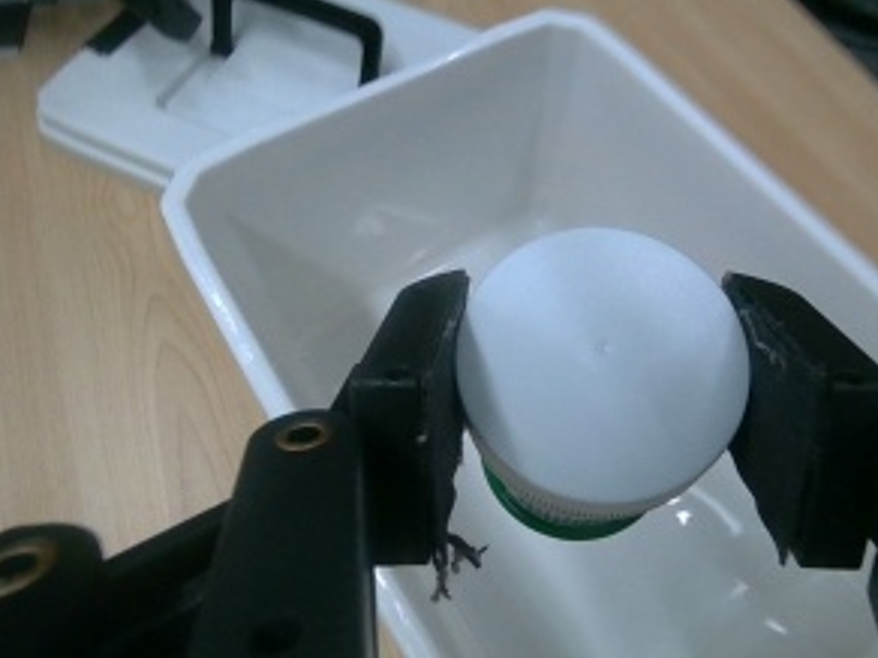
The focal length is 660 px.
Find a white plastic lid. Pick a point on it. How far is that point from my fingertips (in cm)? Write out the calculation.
Where the fingertips would meet: pixel (579, 335), depth ~ 11.2 cm
White plastic lid: pixel (602, 341), depth ~ 8.8 cm
Forward = object depth - fingertip depth = 8.8 - 11.2 = -2.4 cm
Right of the fingertips ~ 0.1 cm
Down from the fingertips ~ -0.1 cm
Straight-line distance = sqrt(forward**2 + right**2 + down**2) = sqrt((-2.4)**2 + 0.1**2 + (-0.1)**2) = 2.4 cm
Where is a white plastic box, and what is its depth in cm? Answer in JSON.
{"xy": [527, 139], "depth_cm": 30.6}
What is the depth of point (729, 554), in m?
0.288
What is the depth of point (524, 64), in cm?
26.8
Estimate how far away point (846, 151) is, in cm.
41.3
